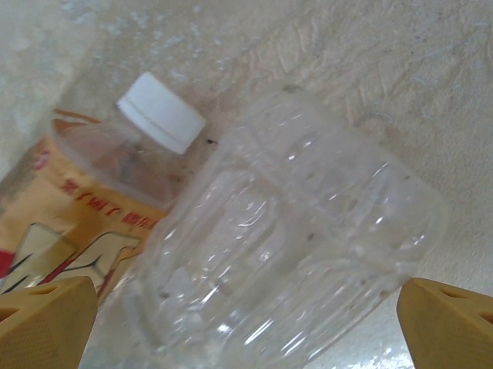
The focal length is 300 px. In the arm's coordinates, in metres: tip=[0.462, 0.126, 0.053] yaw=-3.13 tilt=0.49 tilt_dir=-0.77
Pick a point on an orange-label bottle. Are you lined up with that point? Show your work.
Orange-label bottle: at (93, 193)
Going straight down, the gripper lands at: (275, 255)
Error right in the image: about -0.046 m
Error up in the image: about 0.031 m
Image right, in the arm's axes = (cos(yaw), sin(yaw)) = (cos(-3.13), sin(-3.13)) = (-1.000, -0.012)
Image up, in the arm's axes = (-sin(yaw), cos(yaw)) = (0.012, -1.000)
Move = error right * image right + error up * image up = -0.046 * (-1.000, -0.012) + 0.031 * (0.012, -1.000) = (0.046, -0.030) m
Goal = tip + move = (0.462, 0.126) + (0.046, -0.030) = (0.508, 0.096) m
Length of the move = sqrt(0.046^2 + (-0.030)^2) = 0.055 m
Lined up (within 0.02 m)? 0.055 >= 0.02, so no
